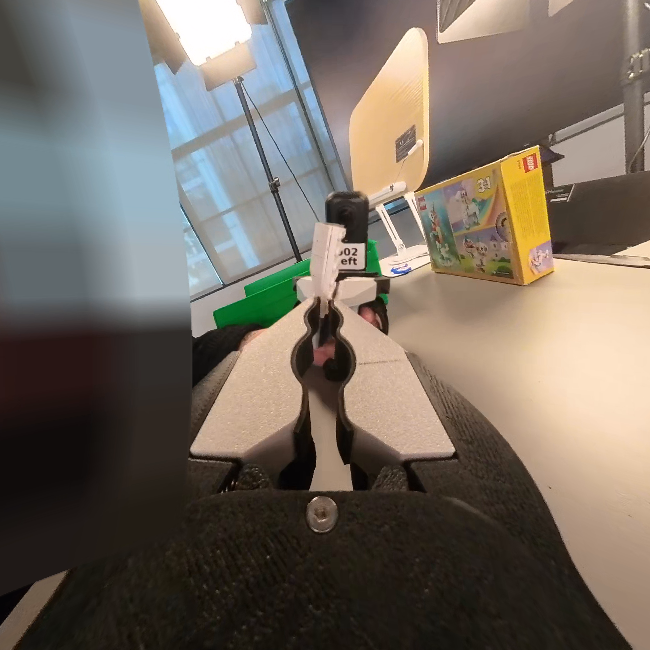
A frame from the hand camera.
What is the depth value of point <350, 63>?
Around 1279 millimeters
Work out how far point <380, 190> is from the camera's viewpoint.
Around 619 millimeters
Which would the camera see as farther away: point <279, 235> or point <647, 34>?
Point <279, 235>
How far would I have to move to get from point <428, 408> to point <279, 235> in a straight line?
Around 3135 millimeters
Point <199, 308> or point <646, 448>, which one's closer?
Point <646, 448>
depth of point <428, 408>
Around 75 millimeters
